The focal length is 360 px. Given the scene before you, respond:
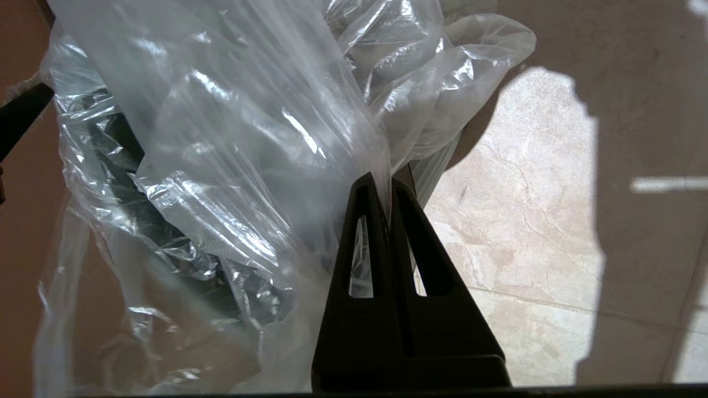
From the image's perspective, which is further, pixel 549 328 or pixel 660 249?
pixel 549 328

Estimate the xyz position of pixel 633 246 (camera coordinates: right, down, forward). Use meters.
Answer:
(0.292, 0.049, 0.368)

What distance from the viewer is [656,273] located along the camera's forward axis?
37.1 cm

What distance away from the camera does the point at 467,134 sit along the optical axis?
1.308ft

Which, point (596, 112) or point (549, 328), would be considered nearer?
point (596, 112)

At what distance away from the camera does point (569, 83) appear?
1.076ft

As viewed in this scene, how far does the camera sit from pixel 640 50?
0.29m

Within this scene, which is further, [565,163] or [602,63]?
[565,163]

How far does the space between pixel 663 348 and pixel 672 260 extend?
12.7 cm

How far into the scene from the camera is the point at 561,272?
42.2 centimetres

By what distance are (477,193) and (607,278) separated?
172mm

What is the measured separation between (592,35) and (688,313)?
31.2 centimetres

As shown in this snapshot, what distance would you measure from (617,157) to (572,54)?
0.356ft

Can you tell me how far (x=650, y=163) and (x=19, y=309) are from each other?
3.100 ft

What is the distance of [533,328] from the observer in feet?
1.58

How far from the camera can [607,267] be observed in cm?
39.3

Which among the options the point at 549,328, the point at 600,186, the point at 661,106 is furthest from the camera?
the point at 549,328

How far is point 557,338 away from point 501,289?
97mm

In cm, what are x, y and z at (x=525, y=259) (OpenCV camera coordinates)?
(21.2, 7.3, 43.7)

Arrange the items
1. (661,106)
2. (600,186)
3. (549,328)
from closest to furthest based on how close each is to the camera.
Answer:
(661,106), (600,186), (549,328)

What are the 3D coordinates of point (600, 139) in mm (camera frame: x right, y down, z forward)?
(236, -58, 337)

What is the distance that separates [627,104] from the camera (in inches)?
12.34

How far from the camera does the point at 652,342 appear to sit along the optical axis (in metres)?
0.41
